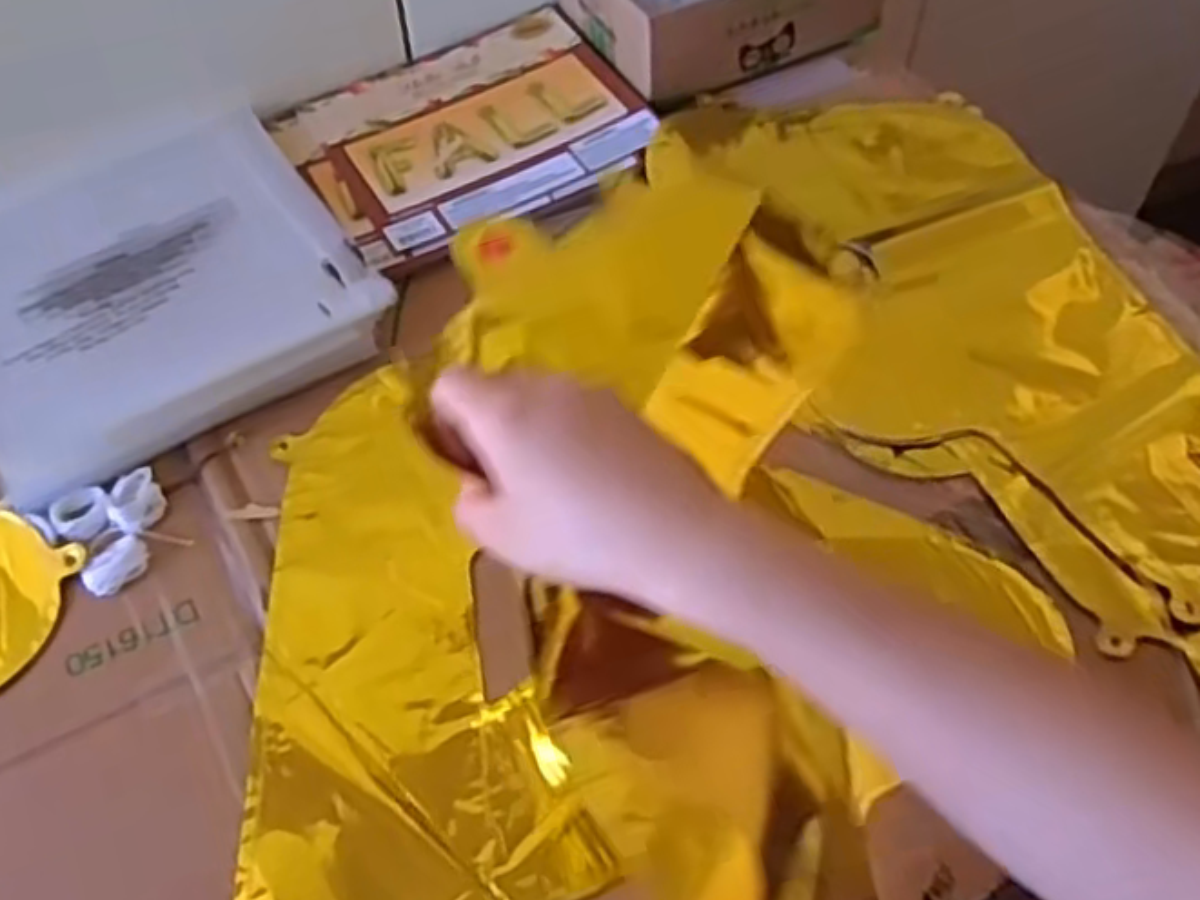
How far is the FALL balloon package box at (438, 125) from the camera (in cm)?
71.6
